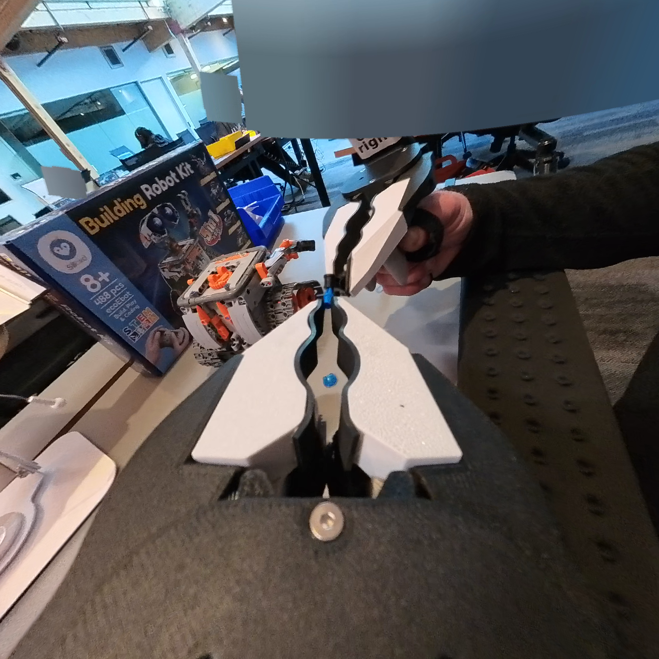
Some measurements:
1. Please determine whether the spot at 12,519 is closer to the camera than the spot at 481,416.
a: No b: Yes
a
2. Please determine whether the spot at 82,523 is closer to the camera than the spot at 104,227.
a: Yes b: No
a
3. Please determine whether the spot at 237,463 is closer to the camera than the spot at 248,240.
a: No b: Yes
b
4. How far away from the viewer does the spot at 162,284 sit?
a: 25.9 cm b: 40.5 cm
b
